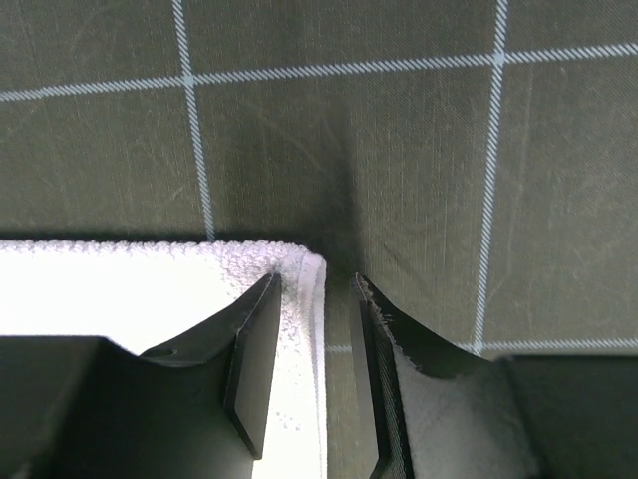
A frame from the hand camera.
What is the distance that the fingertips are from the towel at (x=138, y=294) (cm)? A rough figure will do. 7 cm
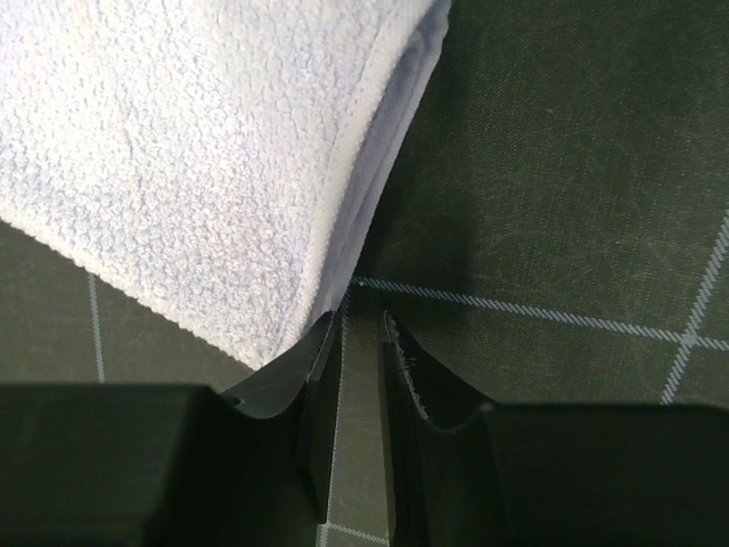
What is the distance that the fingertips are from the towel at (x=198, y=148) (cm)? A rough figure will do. 8 cm
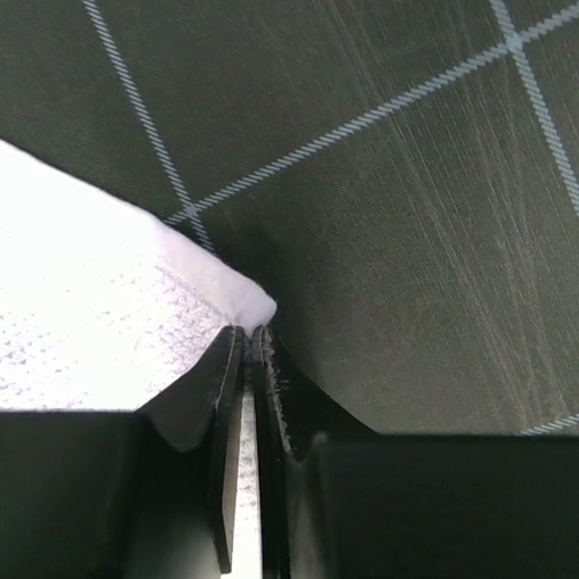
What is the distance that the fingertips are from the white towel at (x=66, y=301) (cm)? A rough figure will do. 7 cm
